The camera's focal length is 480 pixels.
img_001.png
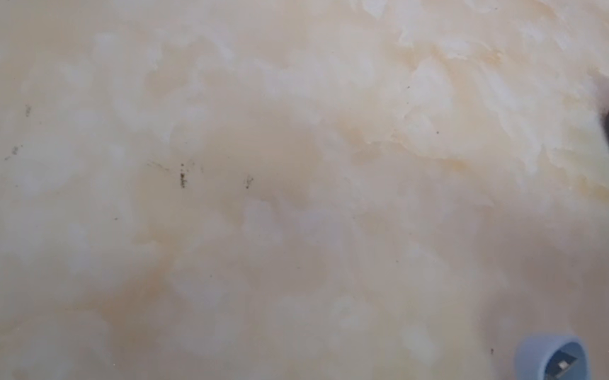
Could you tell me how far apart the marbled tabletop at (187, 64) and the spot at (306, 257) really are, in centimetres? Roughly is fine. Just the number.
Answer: 9
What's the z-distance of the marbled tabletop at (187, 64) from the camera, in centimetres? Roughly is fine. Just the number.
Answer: 21
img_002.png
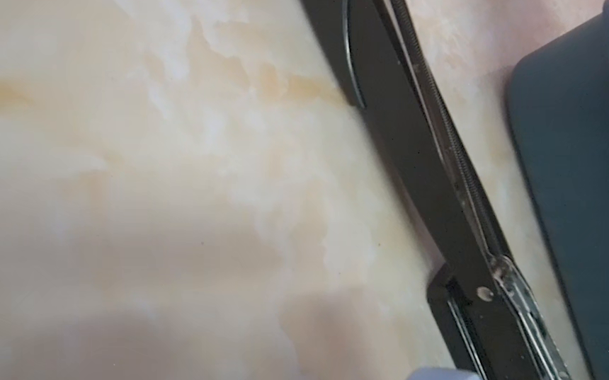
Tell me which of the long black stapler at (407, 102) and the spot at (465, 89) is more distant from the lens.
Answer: spot at (465, 89)
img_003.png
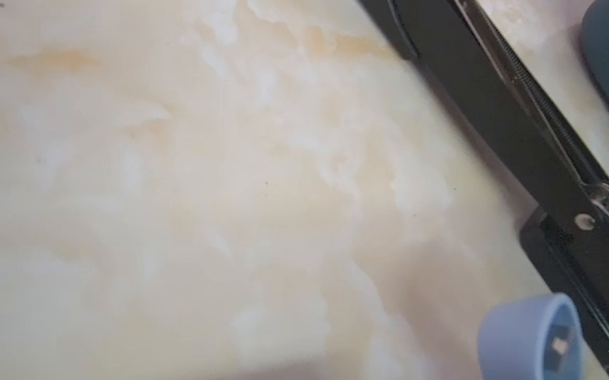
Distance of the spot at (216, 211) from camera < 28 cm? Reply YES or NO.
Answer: YES
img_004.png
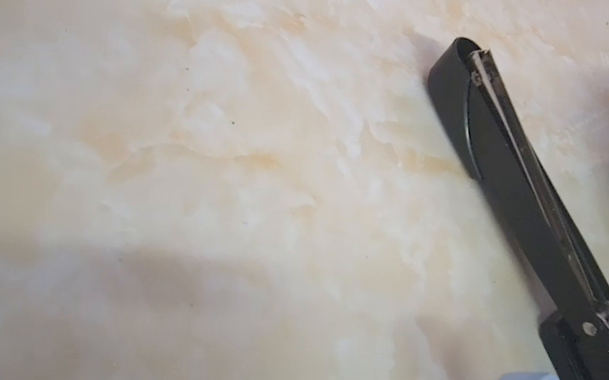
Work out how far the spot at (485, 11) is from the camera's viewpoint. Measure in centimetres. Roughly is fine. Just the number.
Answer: 31
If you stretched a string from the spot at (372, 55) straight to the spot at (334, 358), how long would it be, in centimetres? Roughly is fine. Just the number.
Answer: 14
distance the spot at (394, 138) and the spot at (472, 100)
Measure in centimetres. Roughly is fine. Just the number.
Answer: 4
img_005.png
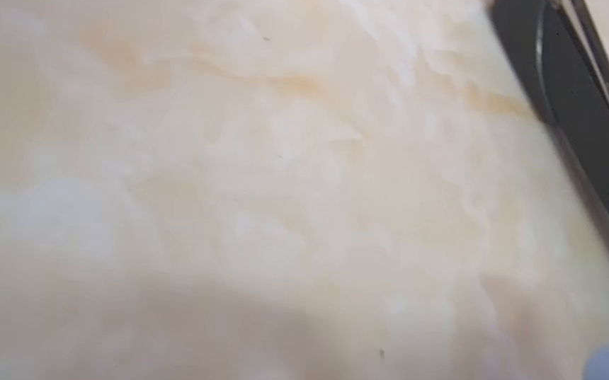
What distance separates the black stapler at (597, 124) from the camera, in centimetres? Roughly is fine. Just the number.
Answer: 18
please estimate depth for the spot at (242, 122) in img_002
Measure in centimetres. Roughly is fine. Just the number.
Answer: 15
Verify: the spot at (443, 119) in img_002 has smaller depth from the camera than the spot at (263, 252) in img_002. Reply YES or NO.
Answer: NO
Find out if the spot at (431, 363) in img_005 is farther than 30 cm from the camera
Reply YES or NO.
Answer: NO
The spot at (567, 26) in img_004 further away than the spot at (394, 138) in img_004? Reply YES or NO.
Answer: YES
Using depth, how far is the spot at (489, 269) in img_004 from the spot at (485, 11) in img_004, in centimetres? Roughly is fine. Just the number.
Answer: 17
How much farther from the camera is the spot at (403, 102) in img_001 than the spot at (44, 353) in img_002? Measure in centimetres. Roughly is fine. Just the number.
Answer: 14
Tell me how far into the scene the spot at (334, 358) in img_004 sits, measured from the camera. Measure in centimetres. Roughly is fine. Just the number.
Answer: 17
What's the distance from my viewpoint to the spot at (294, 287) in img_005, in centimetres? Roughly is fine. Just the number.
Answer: 13
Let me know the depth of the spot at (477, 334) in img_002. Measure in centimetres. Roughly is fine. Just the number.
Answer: 19
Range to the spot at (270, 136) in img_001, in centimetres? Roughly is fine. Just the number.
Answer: 21
